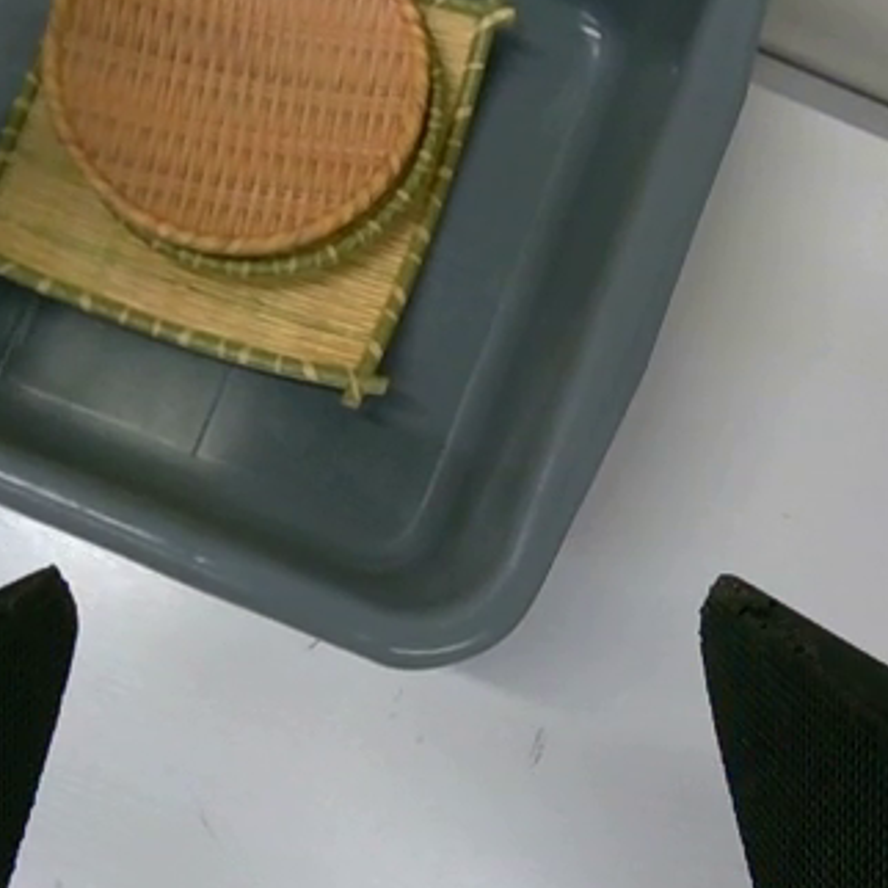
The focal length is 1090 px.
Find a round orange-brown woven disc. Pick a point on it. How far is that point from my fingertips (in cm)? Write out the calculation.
Where the fingertips would meet: at (384, 595), depth ≈ 14.9 cm
Round orange-brown woven disc: at (233, 64), depth ≈ 51.3 cm
Forward = object depth - fingertip depth = 51.3 - 14.9 = 36.4 cm
Right of the fingertips ≈ -8.6 cm
Down from the fingertips ≈ -20.5 cm
Straight-line distance = sqrt(forward^2 + right^2 + down^2) = sqrt(36.4^2 + (-8.6)^2 + (-20.5)^2) = 42.7 cm
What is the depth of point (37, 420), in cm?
51.3
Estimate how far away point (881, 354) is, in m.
0.562
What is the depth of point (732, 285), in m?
0.560
